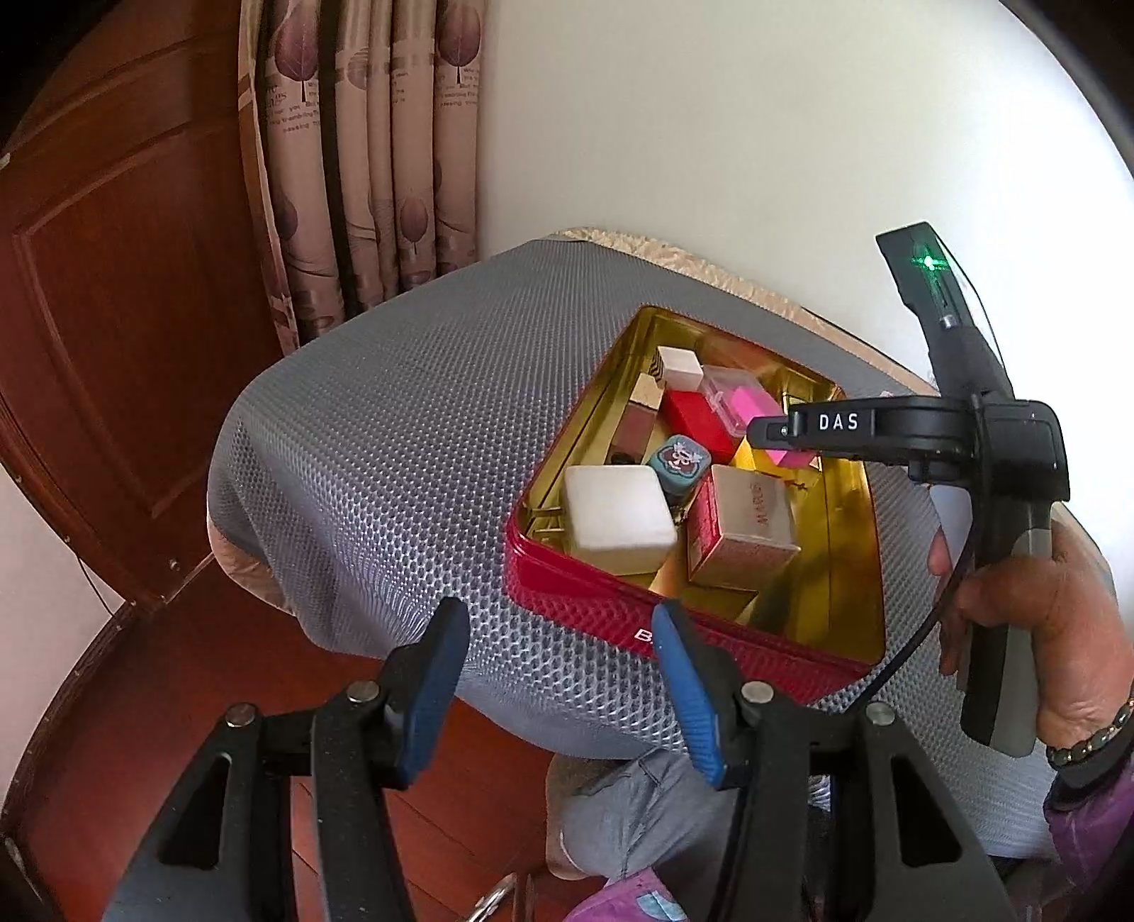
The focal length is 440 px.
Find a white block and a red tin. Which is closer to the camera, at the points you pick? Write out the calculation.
White block: pixel (618, 518), depth: about 20.0 cm
Red tin: pixel (756, 652), depth: about 15.6 cm
Compare the depths: 15.6 < 20.0
Closer to the camera: red tin
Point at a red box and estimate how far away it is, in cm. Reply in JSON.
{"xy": [698, 422], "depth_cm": 28.5}
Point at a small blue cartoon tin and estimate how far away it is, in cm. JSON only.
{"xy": [677, 463], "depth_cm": 24.4}
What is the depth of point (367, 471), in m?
0.256
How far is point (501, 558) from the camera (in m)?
0.226
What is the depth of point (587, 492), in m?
0.207
